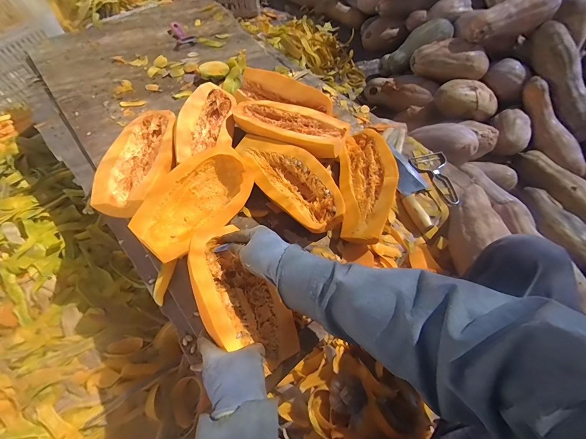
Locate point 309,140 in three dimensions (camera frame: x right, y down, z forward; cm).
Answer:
(3.6, -16.8, 61.3)

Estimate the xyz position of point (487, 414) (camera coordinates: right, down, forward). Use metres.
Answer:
(0.166, 0.166, 0.247)

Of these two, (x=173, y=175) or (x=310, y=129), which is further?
(x=310, y=129)

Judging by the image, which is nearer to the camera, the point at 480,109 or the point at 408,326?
the point at 408,326

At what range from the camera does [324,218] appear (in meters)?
0.543

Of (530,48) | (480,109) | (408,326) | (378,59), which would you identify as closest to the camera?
(408,326)

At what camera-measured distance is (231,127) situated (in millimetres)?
668

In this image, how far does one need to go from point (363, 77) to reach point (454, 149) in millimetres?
629

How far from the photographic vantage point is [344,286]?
337 millimetres

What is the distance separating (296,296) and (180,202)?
316mm

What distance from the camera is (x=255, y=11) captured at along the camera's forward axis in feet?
4.616

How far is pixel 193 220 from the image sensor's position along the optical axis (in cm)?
56.2

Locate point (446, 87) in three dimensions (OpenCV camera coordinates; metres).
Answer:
(0.536, -0.462, 1.012)

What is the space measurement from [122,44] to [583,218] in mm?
1375

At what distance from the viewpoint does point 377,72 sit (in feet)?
4.086

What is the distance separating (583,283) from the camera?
677mm

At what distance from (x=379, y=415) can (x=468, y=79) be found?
1.015 metres

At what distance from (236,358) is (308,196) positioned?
33.4 centimetres

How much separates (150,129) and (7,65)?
25.22 inches

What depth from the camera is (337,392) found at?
55.1 centimetres

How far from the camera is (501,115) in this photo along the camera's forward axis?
95.5 cm

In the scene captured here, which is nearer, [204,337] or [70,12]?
[204,337]

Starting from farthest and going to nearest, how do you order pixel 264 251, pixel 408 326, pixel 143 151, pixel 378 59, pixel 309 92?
pixel 378 59 → pixel 309 92 → pixel 143 151 → pixel 264 251 → pixel 408 326
